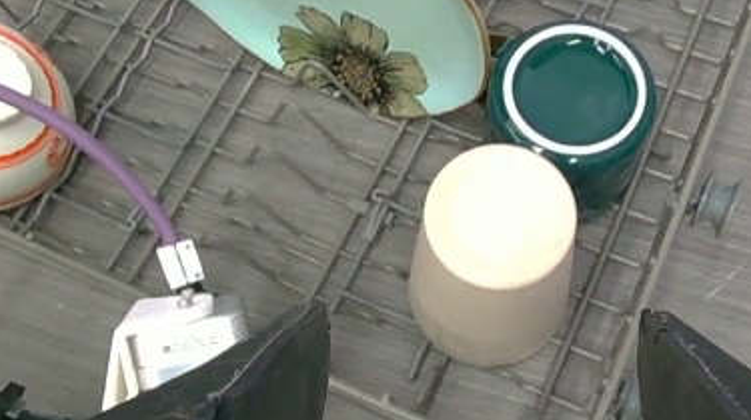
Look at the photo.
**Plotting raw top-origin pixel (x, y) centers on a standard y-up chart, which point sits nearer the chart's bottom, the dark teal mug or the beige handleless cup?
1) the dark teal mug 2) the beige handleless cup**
1

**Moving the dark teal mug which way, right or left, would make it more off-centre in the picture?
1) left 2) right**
2

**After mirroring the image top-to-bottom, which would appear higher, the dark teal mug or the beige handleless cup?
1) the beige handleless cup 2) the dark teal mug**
1

